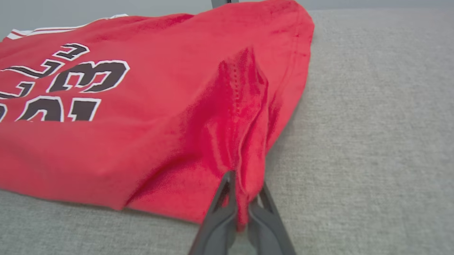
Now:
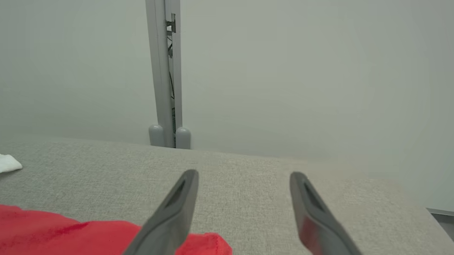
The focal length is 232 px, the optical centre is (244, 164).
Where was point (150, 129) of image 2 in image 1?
hidden
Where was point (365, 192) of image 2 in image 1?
out of view
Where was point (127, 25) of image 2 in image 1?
out of view
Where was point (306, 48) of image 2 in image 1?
out of view
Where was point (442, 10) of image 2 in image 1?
out of view
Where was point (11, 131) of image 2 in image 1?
hidden
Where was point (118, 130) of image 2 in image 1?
hidden
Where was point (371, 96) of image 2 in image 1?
out of view
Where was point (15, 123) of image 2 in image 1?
hidden
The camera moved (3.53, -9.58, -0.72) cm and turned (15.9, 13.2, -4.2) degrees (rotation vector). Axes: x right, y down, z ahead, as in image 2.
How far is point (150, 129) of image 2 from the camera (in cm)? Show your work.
In image 1: hidden, so can't triangulate
Depth ≈ 59.8 cm
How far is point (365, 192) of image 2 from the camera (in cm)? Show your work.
In image 1: out of view, so can't triangulate
Depth ≈ 31.9 cm
